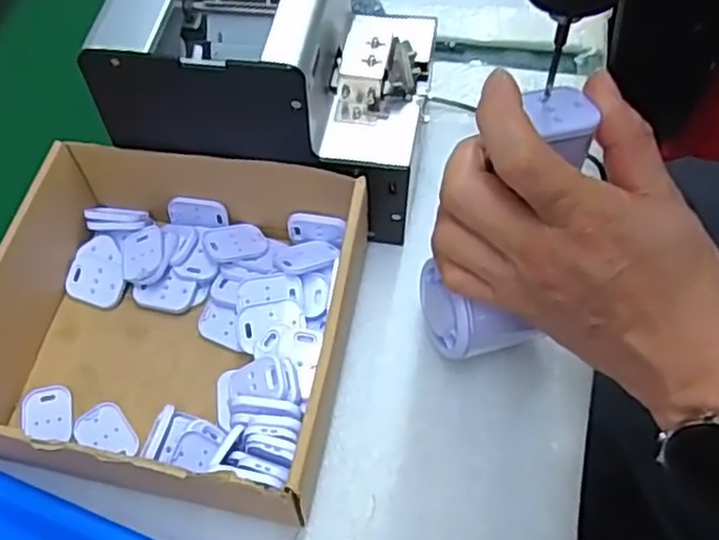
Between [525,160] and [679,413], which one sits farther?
[679,413]

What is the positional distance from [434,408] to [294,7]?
229 mm

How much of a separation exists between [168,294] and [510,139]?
0.772 ft

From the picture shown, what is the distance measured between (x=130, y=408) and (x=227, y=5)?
9.51 inches

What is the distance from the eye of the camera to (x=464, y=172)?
1.054 ft

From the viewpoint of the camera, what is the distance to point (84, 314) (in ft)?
1.384

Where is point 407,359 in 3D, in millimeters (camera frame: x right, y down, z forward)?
(27, 53, 415)

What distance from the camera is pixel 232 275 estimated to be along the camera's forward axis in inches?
17.00

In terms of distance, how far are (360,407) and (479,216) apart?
14.0 centimetres

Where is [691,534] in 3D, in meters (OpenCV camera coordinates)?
(0.217, 0.175, 0.482)

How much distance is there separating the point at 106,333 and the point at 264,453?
0.144 m

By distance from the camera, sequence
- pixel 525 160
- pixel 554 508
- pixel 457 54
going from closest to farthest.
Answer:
pixel 525 160, pixel 554 508, pixel 457 54

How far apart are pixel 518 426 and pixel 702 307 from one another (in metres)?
0.119

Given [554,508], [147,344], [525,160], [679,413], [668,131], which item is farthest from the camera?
[668,131]

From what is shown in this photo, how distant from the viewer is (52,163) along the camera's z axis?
40.5 centimetres

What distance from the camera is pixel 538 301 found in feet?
1.070

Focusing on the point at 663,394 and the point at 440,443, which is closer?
the point at 663,394

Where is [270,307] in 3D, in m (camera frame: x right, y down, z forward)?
(-0.053, 0.022, 0.406)

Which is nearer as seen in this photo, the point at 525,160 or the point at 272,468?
the point at 525,160

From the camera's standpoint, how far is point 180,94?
1.244ft

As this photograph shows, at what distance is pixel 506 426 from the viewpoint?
39.0cm

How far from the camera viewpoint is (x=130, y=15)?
369 millimetres

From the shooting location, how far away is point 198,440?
0.365m
